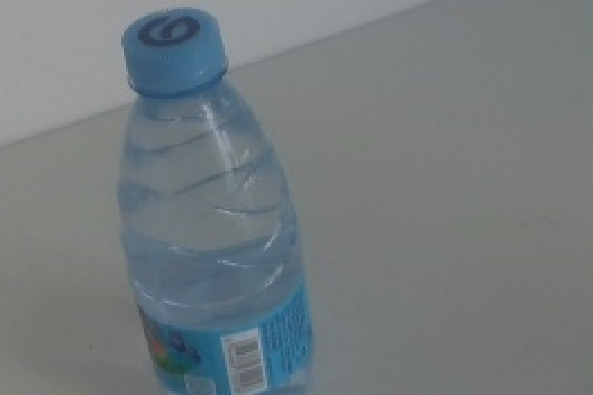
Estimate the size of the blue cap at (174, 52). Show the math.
Actual size: about 3.0 cm
Endpoints: (126, 62), (220, 43)
Size in pixels = sqrt((220 - 126)^2 + (62 - 43)^2) = 96 px
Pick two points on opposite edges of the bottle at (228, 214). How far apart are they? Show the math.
Actual size: about 6.1 cm
Endpoints: (121, 239), (290, 201)
Size in pixels = sqrt((290 - 121)^2 + (239 - 201)^2) = 173 px
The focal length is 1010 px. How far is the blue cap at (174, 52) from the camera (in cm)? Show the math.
Depth = focal length * actual size / size in pixels = 1010 * 3.0 / 96 = 31.6 cm
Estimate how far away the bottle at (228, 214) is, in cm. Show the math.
Depth = focal length * actual size / size in pixels = 1010 * 6.1 / 173 = 35.6 cm
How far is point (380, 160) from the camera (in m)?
0.532
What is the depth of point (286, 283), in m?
0.369
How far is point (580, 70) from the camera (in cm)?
57.5
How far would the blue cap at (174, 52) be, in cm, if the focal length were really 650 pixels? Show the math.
Depth = focal length * actual size / size in pixels = 650 * 3.0 / 96 = 20.3 cm
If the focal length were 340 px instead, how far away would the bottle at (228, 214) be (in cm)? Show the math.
Depth = focal length * actual size / size in pixels = 340 * 6.1 / 173 = 12.0 cm
